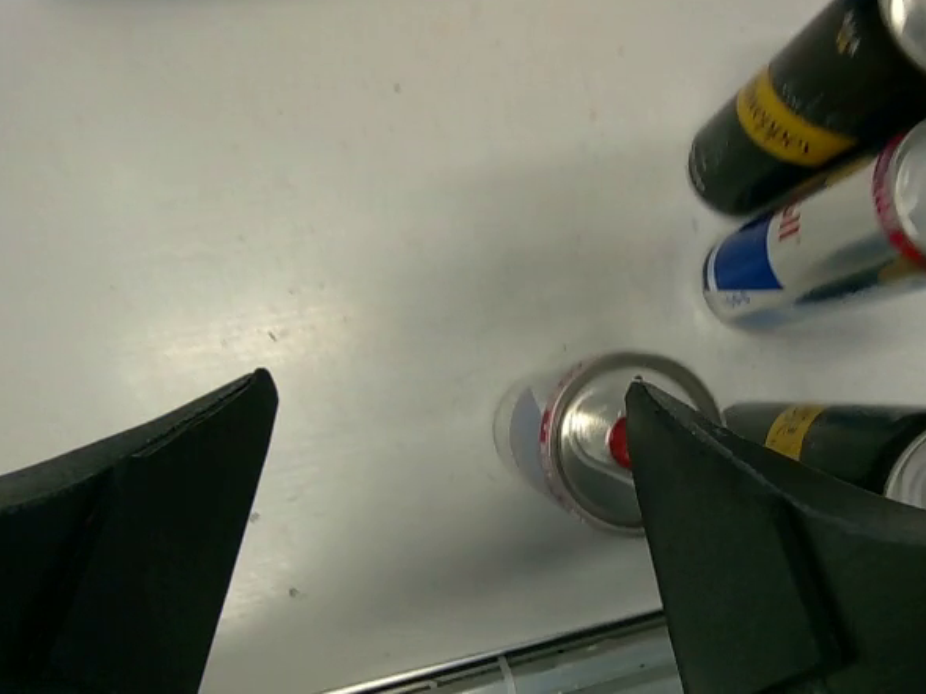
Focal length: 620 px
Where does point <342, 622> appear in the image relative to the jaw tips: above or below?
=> below
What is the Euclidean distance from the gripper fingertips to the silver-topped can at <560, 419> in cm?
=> approx. 3.8 cm
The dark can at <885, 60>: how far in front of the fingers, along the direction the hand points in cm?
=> approx. 10.1 cm
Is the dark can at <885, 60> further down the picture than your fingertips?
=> no
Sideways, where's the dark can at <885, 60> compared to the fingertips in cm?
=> 13.2 cm to the right
